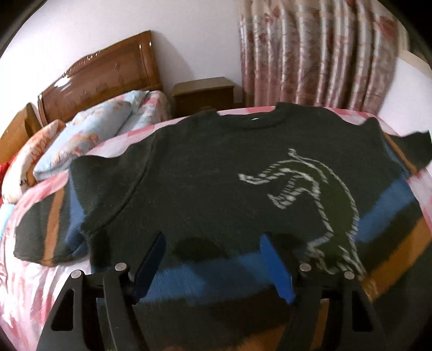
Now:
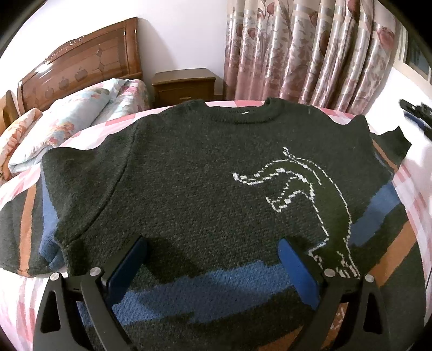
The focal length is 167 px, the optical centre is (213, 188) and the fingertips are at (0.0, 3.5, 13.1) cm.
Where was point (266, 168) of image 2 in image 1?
[272, 169]
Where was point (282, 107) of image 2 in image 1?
[292, 111]
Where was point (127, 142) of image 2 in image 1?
[147, 150]
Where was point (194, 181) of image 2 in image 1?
[204, 182]
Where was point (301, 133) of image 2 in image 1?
[309, 134]
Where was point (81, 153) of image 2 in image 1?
[106, 160]
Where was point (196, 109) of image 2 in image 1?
[209, 118]
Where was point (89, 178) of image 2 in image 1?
[113, 181]
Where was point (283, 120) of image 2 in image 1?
[291, 123]
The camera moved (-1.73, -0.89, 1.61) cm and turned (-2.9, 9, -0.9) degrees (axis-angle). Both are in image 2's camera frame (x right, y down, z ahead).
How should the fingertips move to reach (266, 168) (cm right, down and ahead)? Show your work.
In image 1: (272, 169)
Lens distortion: small
With the camera's turn undone = (272, 169) rotated by (2.9, -9, 0.9) degrees = (244, 162)
Shift in x = 244 − 266 = -22 px
Pixels from centre = 244 − 213 = 31 px
Depth = (focal length × move right − pixels from centre × move ahead) ÷ shift = (167 × (-1.73) − 31 × 1.61) ÷ (-22) = (-288.91 − 49.91) ÷ (-22) = -338.82 ÷ (-22) = 15.4 cm
Right of the camera ≈ 5.2 cm
Down from the camera ≈ -1.9 cm
From the fingertips = (right, down, depth) − fingertips = (5.2, -1.9, 15.4) − (0.0, 3.5, 13.1) = (5.2, -5.4, 2.3) cm
Would the fingertips close on that exact spot? no
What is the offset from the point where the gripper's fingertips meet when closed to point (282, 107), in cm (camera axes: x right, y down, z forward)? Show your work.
In image 1: (292, 111)
Lens distortion: too large to triangulate
Depth by eye ≈ 23.8 cm
Right of the camera ≈ 11.7 cm
Down from the camera ≈ -13.5 cm
From the fingertips = (right, down, depth) − fingertips = (11.7, -13.5, 23.8) − (0.0, 3.5, 13.1) = (11.7, -17.0, 10.7) cm
Would the fingertips close on that exact spot? no
